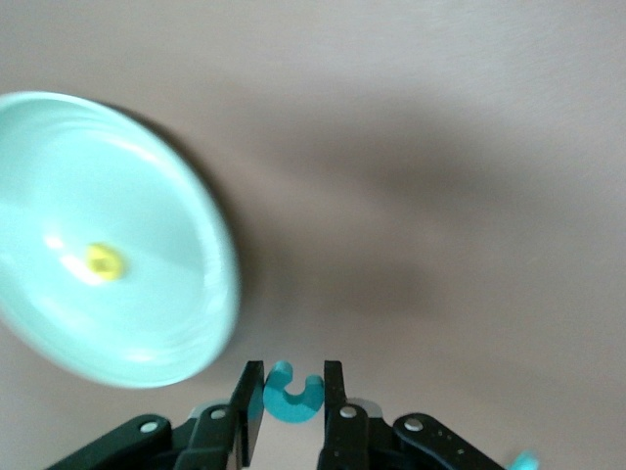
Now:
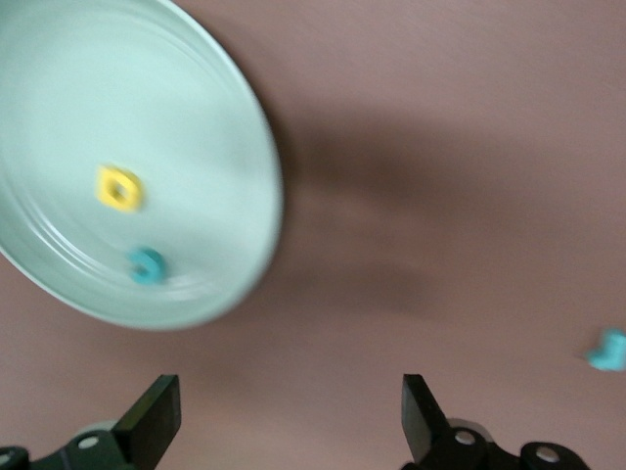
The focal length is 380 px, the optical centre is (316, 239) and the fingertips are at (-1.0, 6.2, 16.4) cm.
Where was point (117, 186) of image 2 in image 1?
[103, 261]
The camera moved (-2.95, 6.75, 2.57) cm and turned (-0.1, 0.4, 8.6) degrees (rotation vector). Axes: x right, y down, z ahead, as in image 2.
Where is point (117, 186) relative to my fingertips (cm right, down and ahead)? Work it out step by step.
Same point in image 1: (103, 261)
Lens distortion: small
With the camera's turn undone = (103, 261) rotated by (0.1, -0.4, -8.6) degrees = (105, 292)
Shift in y = 292 - 186 = 106 px
Pixels from centre = 292 - 239 = 53 px
Depth = (focal length · move down - pixels from centre · move ahead) / shift = (380 · 6.75 - 53 · 2.57) / 106 = (2565 - 136.21) / 106 = 2428.79 / 106 = 22.9 cm
Right of the camera = (x - centre x) · depth / focal length = (117 - 316) · 22.9 / 380 = -12.0 cm
Down from the camera = (y - centre y) · depth / focal length = (186 - 239) · 22.9 / 380 = -3.2 cm
From the fingertips = (right, down, depth) - fingertips = (-12.0, -3.2, 22.9) - (-1.0, 6.2, 16.4) = (-11.0, -9.4, 6.5) cm
Between the fingers? no
